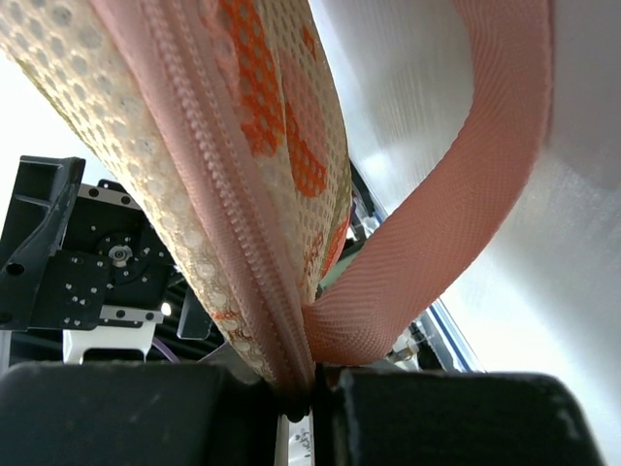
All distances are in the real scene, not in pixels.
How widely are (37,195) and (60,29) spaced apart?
0.215m

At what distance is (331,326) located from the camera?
0.270ft

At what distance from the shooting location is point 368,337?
0.082m

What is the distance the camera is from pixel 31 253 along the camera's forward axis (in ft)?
0.704

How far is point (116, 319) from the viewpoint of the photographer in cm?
27.4

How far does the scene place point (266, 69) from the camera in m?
0.070

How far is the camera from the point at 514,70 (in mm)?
75

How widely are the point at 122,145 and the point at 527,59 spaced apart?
7.4 centimetres

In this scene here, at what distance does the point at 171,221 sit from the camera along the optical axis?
0.225 feet

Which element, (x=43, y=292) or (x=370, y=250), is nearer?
(x=370, y=250)

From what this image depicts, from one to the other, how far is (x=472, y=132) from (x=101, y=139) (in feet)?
0.247

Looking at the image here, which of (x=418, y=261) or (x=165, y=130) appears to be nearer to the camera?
(x=165, y=130)

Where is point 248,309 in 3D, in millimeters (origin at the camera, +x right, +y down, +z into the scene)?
(-13, 13, 72)

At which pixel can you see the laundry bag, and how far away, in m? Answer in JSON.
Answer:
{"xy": [243, 223], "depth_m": 0.068}

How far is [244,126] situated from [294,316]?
0.120 ft

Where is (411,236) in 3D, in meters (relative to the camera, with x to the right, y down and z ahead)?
(0.020, 0.000, 0.086)

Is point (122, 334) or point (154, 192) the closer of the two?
point (154, 192)

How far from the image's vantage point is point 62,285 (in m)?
0.241
